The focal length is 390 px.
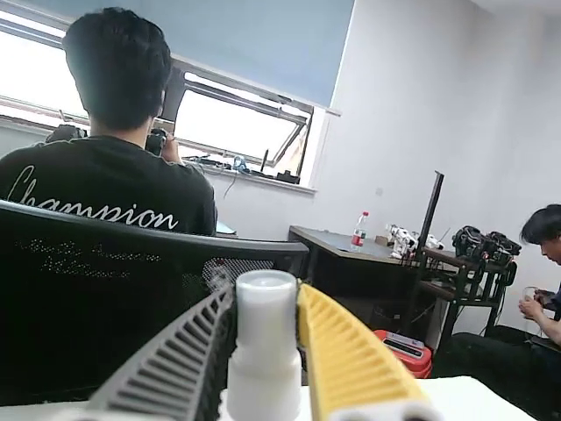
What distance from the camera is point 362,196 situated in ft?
8.98

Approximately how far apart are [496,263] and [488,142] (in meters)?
1.34

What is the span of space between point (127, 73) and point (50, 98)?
1.69 meters

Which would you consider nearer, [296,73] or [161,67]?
[161,67]

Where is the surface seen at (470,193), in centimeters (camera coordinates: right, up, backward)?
(144.7, 14.7, -304.9)

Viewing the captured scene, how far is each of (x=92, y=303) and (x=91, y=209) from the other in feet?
0.63

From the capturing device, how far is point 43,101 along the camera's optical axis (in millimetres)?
2061

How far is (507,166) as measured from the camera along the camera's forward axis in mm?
2861

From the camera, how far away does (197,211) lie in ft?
2.59

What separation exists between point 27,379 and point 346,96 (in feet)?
7.80

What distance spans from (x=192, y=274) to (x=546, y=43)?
315.8cm

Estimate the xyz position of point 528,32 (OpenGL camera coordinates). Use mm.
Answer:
(1746, 1272, -2797)

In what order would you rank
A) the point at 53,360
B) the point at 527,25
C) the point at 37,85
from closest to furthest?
the point at 53,360 → the point at 37,85 → the point at 527,25

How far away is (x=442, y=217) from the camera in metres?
3.00

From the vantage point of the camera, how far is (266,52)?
89.14 inches

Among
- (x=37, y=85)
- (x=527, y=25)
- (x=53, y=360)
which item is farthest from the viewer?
(x=527, y=25)

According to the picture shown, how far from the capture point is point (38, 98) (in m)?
2.05

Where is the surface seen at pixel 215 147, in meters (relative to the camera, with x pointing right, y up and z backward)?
(-0.405, 0.393, -2.403)

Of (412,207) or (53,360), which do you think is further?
(412,207)

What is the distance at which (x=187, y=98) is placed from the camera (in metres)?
2.34

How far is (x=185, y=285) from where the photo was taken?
0.60 m

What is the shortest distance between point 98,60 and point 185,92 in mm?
1705

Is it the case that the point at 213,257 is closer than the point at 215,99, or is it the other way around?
the point at 213,257
